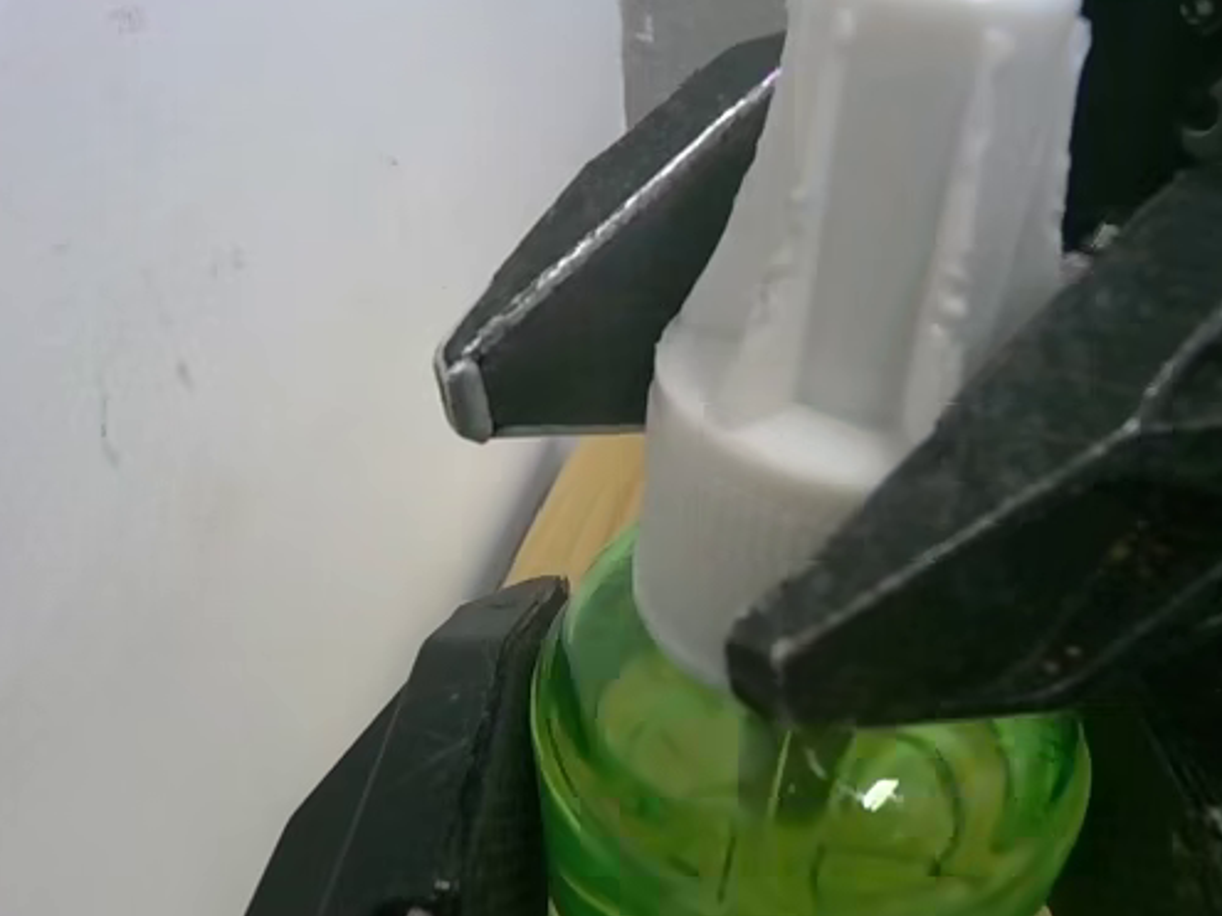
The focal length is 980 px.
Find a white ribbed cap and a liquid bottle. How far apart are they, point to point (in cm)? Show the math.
White ribbed cap: pixel (887, 248), depth ~ 5.2 cm
Liquid bottle: pixel (793, 909), depth ~ 6.4 cm
Difference across the image ~ 4.0 cm
Depth difference = 6.4 - 5.2 = 1.2 cm
Straight-line distance = sqrt(difference across the image**2 + depth difference**2) = sqrt(4.0**2 + 1.2**2) = 4.2 cm
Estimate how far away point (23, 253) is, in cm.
19.8
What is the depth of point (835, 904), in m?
0.064
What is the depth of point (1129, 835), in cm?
6.5
